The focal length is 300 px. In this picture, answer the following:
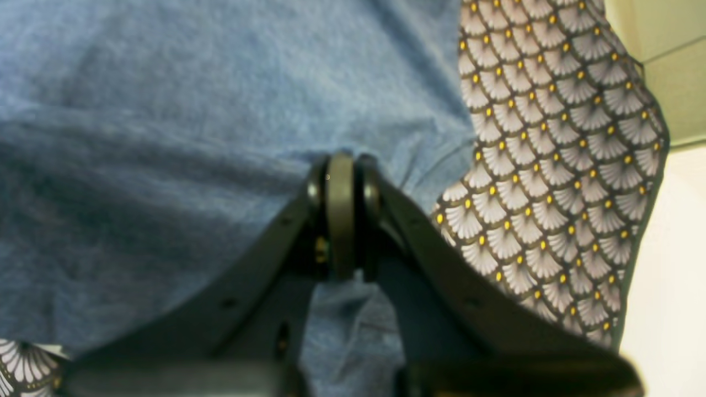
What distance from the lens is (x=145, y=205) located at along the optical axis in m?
0.145

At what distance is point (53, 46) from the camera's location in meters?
0.140

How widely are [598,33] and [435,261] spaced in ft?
1.122

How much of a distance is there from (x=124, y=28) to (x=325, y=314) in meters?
0.181

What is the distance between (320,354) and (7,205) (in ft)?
0.519

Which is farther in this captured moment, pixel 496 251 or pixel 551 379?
pixel 496 251

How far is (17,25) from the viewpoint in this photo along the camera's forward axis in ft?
0.443

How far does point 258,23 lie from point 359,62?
6.5 centimetres

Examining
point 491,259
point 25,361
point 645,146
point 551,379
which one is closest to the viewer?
point 551,379

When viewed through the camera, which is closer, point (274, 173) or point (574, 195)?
point (274, 173)

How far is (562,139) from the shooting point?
0.260m

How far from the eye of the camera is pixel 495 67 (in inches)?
9.68

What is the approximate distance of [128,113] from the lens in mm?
147

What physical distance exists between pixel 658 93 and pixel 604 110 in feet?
0.385

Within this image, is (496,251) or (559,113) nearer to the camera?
(496,251)

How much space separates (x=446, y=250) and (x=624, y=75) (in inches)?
12.64

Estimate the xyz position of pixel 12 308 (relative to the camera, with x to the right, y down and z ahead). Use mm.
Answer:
(-142, 46, 123)

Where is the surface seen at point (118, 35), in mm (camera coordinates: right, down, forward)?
(-118, -82, 150)

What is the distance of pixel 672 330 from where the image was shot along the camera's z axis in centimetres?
28.7

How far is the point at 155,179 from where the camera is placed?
0.485ft

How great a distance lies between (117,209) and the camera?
141 mm

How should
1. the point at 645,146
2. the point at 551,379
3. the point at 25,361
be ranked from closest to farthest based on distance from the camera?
the point at 551,379 < the point at 25,361 < the point at 645,146

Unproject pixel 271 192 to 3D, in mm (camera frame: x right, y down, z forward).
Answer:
(-45, -3, 166)
